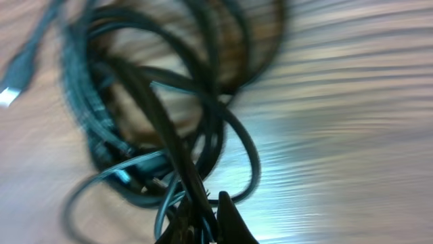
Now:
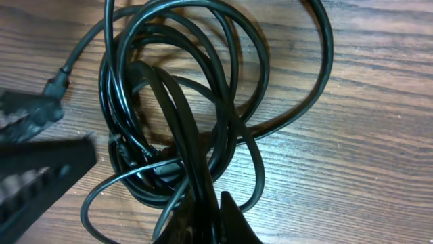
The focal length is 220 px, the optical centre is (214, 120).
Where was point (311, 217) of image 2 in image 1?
hidden
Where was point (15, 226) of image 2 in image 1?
moved
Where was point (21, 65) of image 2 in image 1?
out of view
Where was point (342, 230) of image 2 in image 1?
hidden
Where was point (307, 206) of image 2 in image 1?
hidden
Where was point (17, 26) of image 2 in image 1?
out of view
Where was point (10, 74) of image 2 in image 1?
out of view
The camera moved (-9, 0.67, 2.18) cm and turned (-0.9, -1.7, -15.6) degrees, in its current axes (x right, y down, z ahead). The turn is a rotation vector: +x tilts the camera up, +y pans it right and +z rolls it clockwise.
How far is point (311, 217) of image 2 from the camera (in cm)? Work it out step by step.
Match in image 1: hidden, so can't triangulate
Depth by eye ≈ 16.4 cm
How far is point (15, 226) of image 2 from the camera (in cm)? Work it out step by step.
Match in image 1: it moved, so can't triangulate
Depth by eye ≈ 8.6 cm
